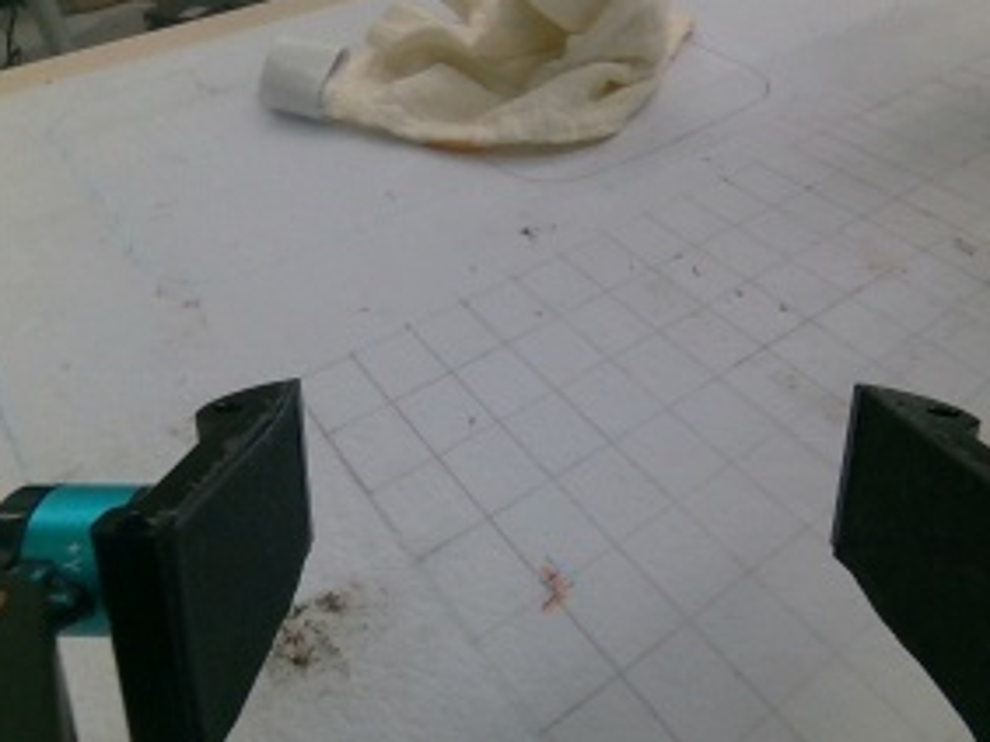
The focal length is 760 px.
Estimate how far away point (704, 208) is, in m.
0.28
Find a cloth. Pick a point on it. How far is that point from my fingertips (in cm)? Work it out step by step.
Where the fingertips would meet: at (569, 434), depth: about 11.2 cm
Cloth: at (529, 54), depth: about 31.7 cm
Ahead = object depth - fingertip depth = 31.7 - 11.2 = 20.5 cm
Right of the fingertips: about 0.3 cm
Down from the fingertips: about -14.7 cm
Distance = sqrt(ahead^2 + right^2 + down^2) = sqrt(20.5^2 + 0.3^2 + (-14.7)^2) = 25.2 cm
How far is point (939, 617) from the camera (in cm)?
8.1
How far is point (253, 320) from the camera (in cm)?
23.7
